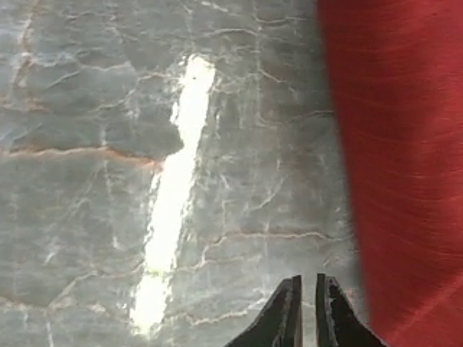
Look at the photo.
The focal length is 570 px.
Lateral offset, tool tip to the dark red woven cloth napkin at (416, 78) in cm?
right by 3.4

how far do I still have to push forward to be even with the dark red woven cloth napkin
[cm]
6.6

